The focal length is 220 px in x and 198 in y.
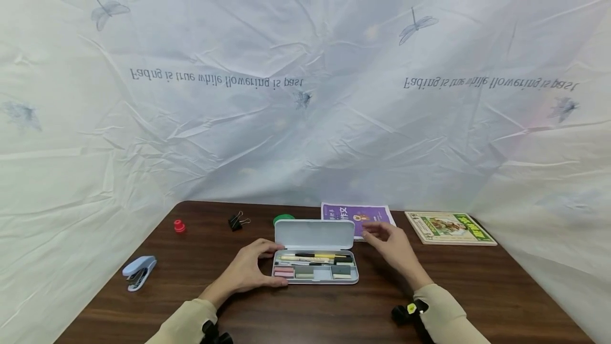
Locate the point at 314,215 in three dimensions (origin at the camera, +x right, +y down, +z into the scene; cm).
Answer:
(3.4, 17.8, 78.6)

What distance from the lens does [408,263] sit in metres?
0.46

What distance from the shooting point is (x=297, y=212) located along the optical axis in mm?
785

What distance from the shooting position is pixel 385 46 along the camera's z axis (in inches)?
18.67

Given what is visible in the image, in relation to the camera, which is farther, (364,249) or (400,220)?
(400,220)

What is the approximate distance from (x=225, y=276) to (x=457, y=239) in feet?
2.05

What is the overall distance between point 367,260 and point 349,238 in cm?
7.8

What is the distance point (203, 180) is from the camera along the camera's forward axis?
2.253 ft

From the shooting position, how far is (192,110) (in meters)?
0.54

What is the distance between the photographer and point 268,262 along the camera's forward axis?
54.6 cm

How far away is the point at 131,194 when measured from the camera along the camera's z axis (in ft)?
1.80

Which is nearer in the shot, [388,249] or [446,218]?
[388,249]

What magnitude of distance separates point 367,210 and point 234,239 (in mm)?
421

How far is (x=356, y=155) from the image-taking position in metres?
0.60

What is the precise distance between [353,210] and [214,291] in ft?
1.51

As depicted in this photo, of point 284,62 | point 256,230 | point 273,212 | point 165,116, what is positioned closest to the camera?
point 284,62

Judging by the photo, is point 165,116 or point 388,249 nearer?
point 388,249

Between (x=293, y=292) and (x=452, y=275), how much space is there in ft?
1.31

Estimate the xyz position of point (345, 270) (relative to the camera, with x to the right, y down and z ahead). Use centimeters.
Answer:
(9.5, 26.2, 52.0)

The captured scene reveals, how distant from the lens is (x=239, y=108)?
0.53m

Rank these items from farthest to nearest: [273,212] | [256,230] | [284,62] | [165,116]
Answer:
[273,212] > [256,230] > [165,116] > [284,62]

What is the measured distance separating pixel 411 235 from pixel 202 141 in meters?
0.66

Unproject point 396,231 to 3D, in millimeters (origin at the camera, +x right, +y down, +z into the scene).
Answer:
(215, 158, 518)
